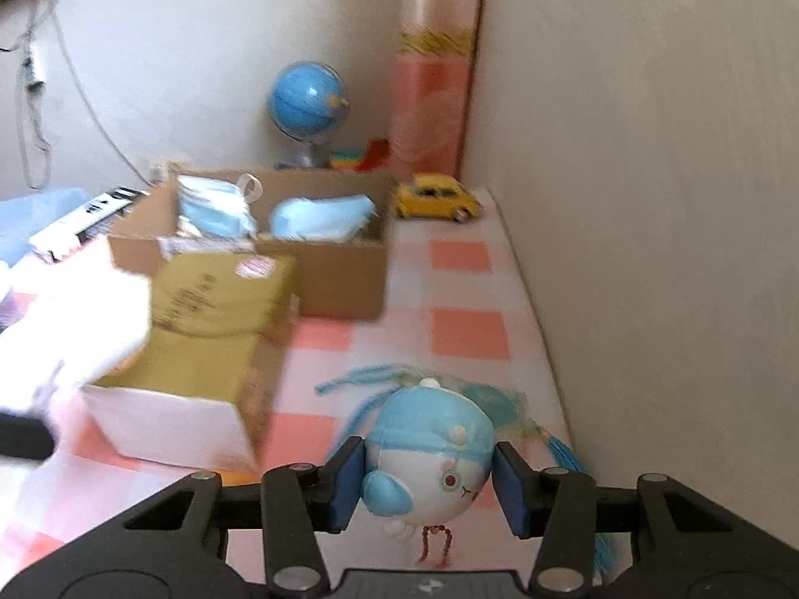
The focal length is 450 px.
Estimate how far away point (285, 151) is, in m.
1.214
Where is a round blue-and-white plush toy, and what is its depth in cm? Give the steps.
Position in the image: (430, 442)
Edge pixels: (368, 433), (478, 493)
Apparent size = √((478 - 368)² + (493 - 433)²) = 125 px
True size ≈ 3.8 cm
Distance from the camera = focal length · true size / apparent size = 450 · 3.8 / 125 = 13.7 cm
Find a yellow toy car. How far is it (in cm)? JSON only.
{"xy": [437, 195], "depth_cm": 45.5}
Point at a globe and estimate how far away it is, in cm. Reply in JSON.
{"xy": [307, 101], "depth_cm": 95.0}
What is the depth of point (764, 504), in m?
0.106
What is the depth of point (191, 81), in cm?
102.8
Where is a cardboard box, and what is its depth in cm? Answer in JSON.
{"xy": [341, 277], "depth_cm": 29.8}
